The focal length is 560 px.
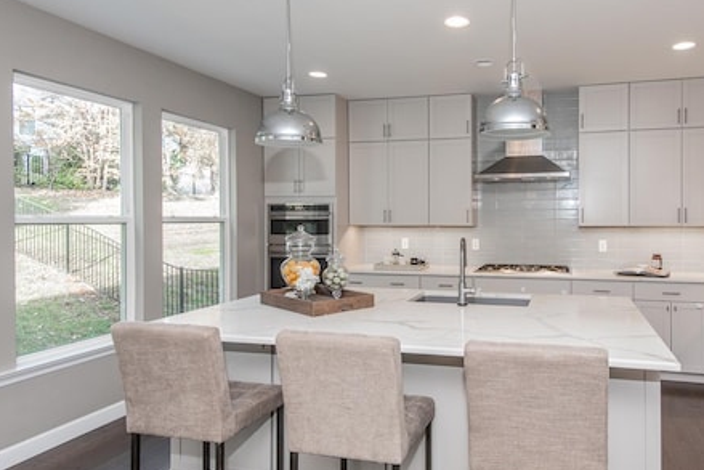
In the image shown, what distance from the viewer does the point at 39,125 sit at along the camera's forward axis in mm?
3580

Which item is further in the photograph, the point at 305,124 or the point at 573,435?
the point at 305,124

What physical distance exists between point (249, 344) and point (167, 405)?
0.44 meters

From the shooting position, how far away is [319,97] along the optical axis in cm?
541

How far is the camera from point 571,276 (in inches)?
182

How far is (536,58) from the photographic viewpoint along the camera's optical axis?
4.07 m

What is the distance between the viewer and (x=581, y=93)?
4868mm

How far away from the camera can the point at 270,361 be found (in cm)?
268

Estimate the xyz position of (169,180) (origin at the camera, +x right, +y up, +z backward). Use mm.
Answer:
(-1443, 435, -4571)

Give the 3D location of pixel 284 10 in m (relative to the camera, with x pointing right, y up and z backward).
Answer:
(-0.38, 1.30, -3.27)

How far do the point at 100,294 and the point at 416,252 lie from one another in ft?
9.81

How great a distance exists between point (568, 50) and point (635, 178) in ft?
5.01

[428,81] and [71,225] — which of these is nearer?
[71,225]

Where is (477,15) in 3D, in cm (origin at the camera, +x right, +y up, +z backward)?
(74, 130, -326)

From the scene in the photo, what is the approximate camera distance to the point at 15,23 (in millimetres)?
3287

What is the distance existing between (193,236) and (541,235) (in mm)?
3192

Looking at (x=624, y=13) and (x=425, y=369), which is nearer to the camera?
(x=425, y=369)

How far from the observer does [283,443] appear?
2607 mm

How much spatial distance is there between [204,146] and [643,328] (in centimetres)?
388

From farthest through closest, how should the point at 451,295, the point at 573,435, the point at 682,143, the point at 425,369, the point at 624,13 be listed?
the point at 682,143 > the point at 451,295 > the point at 624,13 > the point at 425,369 > the point at 573,435

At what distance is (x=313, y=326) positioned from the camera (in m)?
2.50

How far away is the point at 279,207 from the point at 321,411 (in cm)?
371

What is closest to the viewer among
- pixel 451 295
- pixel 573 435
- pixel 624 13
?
pixel 573 435
